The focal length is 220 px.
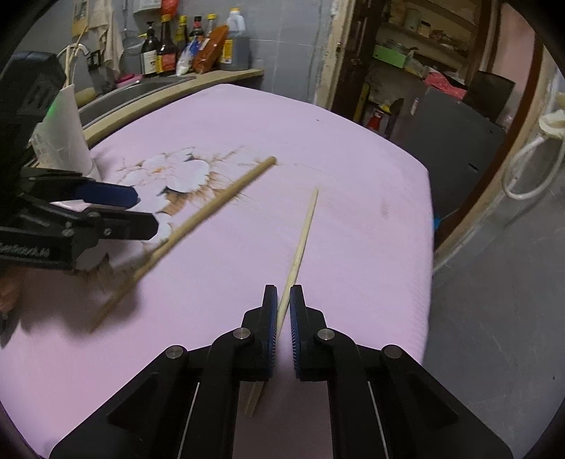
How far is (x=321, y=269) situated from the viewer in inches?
5.97

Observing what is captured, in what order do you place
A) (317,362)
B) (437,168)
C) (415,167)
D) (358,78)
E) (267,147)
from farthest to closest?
1. (358,78)
2. (437,168)
3. (415,167)
4. (267,147)
5. (317,362)

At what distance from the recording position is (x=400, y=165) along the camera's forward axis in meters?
0.270

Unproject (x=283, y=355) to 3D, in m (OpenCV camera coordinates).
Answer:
(0.002, 0.069, 0.113)

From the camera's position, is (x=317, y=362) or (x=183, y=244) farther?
(x=183, y=244)

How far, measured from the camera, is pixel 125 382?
8.5 cm

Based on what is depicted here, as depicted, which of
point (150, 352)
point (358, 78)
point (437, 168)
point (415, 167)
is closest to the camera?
point (150, 352)

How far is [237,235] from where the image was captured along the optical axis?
0.538 ft

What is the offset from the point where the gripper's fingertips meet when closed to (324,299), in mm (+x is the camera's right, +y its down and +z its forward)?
(28, 5, 8)

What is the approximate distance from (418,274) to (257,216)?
0.477ft

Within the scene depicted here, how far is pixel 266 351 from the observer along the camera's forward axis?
2.93 inches

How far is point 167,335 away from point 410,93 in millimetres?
1451

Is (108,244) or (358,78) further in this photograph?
(358,78)

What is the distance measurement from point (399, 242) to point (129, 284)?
0.225 m

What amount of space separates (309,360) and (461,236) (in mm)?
943

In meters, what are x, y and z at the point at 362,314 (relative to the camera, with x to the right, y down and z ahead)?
(0.055, 0.053, 0.132)

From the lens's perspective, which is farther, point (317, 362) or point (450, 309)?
point (450, 309)

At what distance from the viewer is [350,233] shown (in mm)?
176

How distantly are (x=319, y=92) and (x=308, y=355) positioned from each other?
76.3 cm

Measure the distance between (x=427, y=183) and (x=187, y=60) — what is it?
0.795 m

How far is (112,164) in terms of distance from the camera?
0.689 feet

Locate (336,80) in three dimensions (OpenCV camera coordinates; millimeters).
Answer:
(191, -526, 580)

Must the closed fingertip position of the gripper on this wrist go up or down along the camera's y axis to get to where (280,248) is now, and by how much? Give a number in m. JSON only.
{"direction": "up", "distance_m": 0.027}

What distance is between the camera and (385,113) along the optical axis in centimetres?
132.7

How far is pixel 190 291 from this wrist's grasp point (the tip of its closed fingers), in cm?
6.0

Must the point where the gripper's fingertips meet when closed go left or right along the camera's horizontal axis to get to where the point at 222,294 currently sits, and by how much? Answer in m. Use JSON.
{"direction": "left", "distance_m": 0.038}

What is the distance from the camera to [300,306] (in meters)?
0.102
